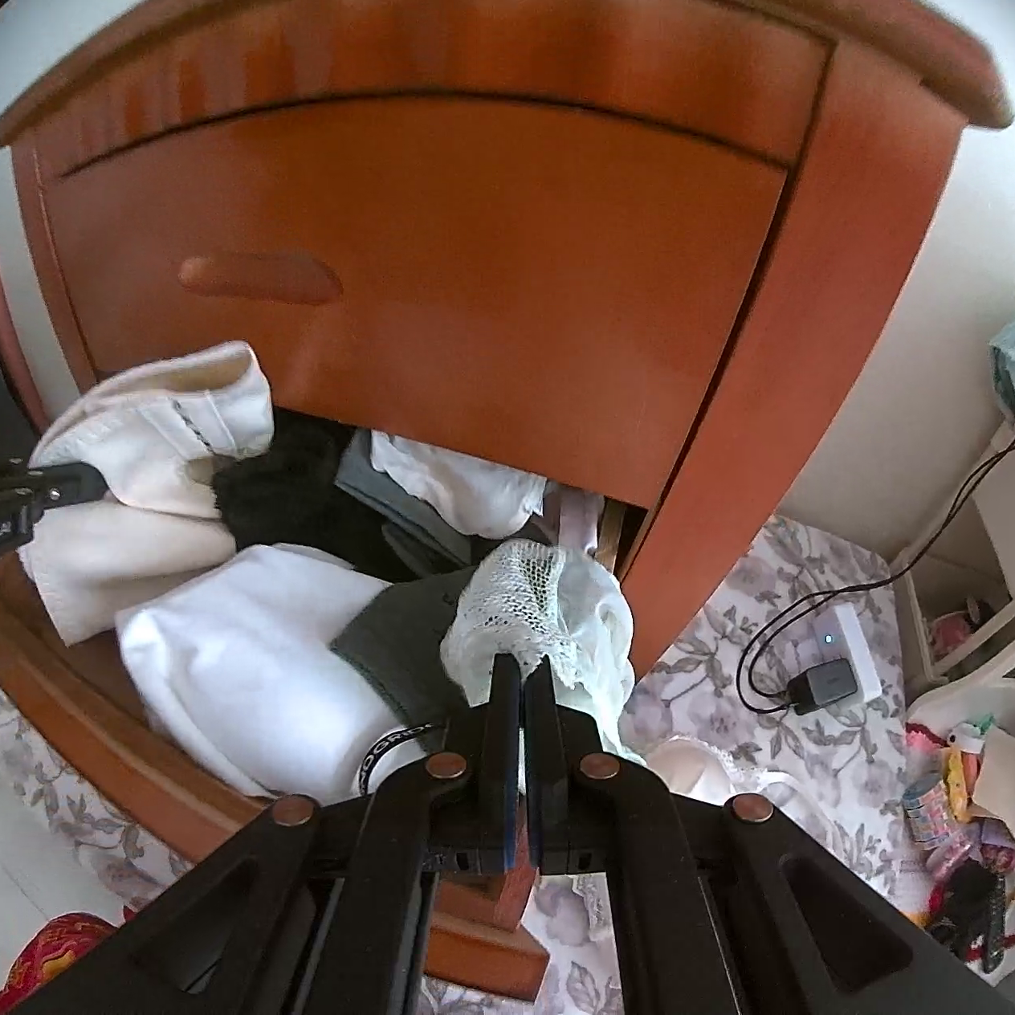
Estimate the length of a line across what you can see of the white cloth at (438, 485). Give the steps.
True span ≈ 7.9 cm
Endpoints: (375, 468), (533, 513)
Span in the image = √((533 - 375)² + (513 - 468)²) = 164 px
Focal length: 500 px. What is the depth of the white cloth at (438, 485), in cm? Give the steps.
Depth = focal length · true span / span in the image = 500 · 7.9 / 164 = 24.1 cm
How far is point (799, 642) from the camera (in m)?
0.489
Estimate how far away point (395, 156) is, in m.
0.121
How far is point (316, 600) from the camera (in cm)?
20.4
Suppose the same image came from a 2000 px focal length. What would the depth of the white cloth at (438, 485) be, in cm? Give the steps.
Depth = focal length · true span / span in the image = 2000 · 7.9 / 164 = 96.3 cm
